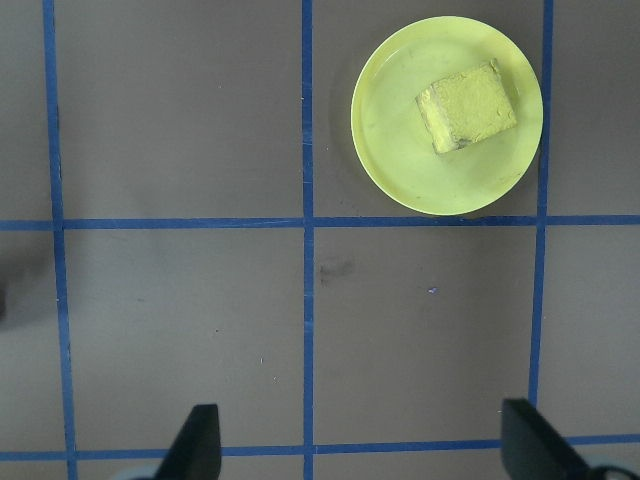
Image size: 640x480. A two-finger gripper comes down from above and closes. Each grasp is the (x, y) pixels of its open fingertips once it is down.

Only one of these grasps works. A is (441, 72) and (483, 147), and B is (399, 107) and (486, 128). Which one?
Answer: A

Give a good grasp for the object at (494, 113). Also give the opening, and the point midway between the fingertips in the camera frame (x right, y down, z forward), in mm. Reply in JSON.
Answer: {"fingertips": [[423, 81], [502, 139]], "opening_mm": 90, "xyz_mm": [126, -117, 419]}

